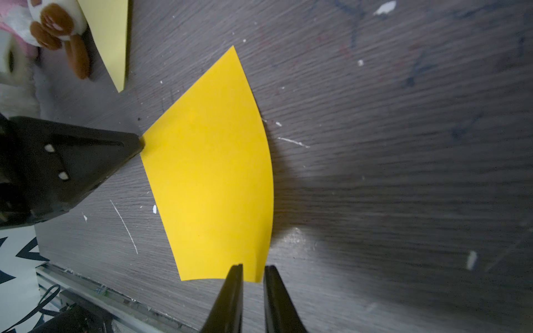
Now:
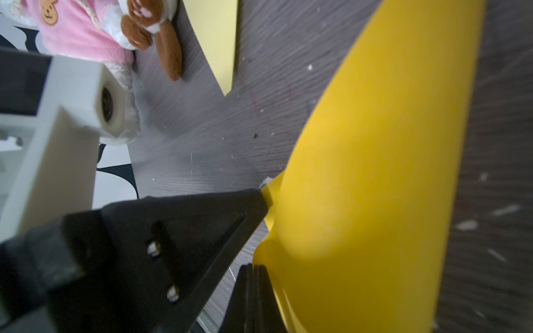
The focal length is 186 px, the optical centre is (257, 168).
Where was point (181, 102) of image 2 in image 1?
[88, 97]
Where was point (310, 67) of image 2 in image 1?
[161, 81]
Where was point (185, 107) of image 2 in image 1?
[90, 101]
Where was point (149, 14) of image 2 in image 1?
[60, 29]
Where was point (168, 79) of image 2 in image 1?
[76, 77]
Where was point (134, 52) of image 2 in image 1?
[39, 49]
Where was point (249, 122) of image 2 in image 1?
[135, 110]
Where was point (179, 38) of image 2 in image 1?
[88, 49]
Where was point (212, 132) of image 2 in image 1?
[112, 119]
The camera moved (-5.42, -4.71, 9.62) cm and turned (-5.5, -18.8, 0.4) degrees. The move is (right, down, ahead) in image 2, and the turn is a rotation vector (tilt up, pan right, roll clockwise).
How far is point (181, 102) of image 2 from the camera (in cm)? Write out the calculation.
In image 1: (88, 97)
Lens distortion: small
Corrected for the turn = (88, 97) rotated by (5.5, 18.8, -0.4) degrees = (172, 93)
Shift in x = 172 - 181 = -9 px, too small to triangulate
Estimated depth ≈ 19.7 cm
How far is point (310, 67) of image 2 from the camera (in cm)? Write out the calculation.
In image 1: (161, 81)
Lens distortion: small, but non-square pixels can throw off triangulation
Estimated depth ≈ 8.6 cm
